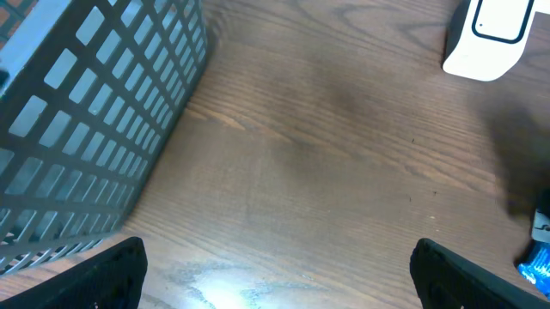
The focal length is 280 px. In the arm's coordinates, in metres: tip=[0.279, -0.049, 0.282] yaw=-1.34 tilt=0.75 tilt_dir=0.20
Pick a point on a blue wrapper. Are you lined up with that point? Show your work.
Blue wrapper: pixel (534, 269)
Where the gripper would land if it went straight down: (268, 241)
Offset right in the picture: about 0.342 m
Offset up in the picture: about -0.031 m
Picture right, in the arm's axes = (cos(yaw), sin(yaw)) = (cos(-1.34), sin(-1.34)) = (0.229, -0.973)
Picture up, in the arm's axes = (-sin(yaw), cos(yaw)) = (0.973, 0.229)
Move = offset right * picture right + offset up * picture up = 0.342 * (0.229, -0.973) + (-0.031) * (0.973, 0.229) = (0.048, -0.340) m
New position = tip + move = (0.279, -0.049) + (0.048, -0.340) = (0.327, -0.389) m
Distance to move = sqrt(0.048^2 + (-0.340)^2) = 0.343 m
Lined up (within 0.02 m)? 0.343 >= 0.02, so no
